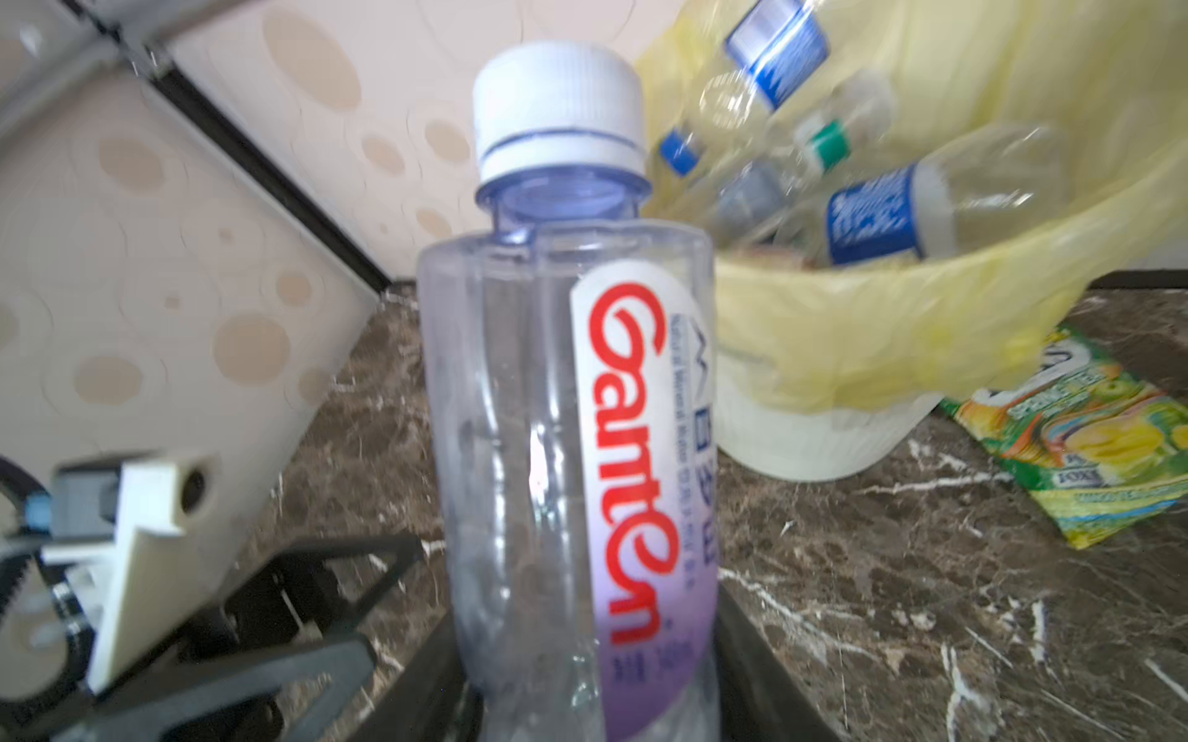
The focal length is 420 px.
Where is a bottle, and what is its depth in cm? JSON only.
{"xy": [567, 305], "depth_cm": 6.1}
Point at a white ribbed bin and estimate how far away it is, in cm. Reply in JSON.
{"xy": [794, 446], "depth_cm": 32.2}
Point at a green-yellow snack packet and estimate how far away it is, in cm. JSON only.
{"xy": [1083, 462], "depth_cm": 31.4}
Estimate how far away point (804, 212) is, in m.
0.250
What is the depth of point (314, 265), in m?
0.724
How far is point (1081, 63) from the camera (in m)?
0.212
